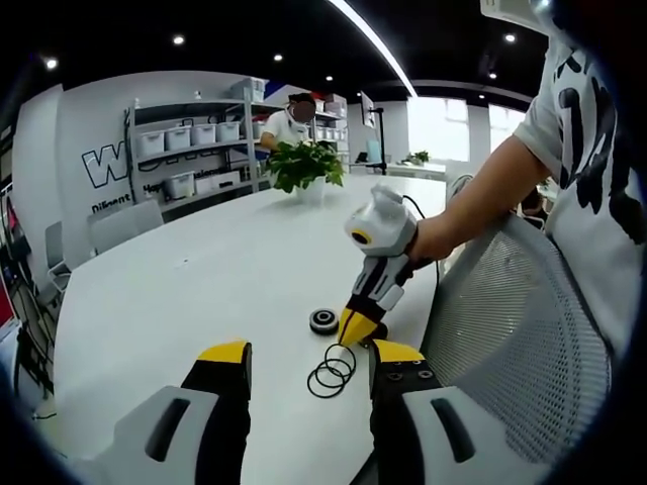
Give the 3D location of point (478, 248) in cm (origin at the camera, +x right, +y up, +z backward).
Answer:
(27.6, -0.4, -29.5)

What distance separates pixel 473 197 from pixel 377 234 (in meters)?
0.159

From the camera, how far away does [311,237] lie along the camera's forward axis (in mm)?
618

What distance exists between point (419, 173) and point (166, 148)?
12.176 ft

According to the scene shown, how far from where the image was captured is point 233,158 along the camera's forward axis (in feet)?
8.935

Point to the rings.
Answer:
(331,371)

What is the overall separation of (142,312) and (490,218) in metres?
0.659

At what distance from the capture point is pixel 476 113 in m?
3.402

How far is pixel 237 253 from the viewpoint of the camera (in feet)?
1.826

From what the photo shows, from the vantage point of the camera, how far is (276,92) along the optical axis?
3088 millimetres

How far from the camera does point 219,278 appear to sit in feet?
1.444

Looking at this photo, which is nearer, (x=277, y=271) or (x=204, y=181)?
(x=277, y=271)

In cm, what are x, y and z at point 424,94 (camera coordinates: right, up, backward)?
(263.9, 379.5, -390.4)

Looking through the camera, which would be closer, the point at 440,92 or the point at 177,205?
the point at 177,205

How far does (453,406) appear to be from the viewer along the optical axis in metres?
0.045

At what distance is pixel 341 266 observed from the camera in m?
0.464

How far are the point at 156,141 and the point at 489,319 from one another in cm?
241.0

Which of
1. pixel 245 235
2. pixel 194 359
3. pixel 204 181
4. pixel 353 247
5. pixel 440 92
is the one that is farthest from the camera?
pixel 440 92
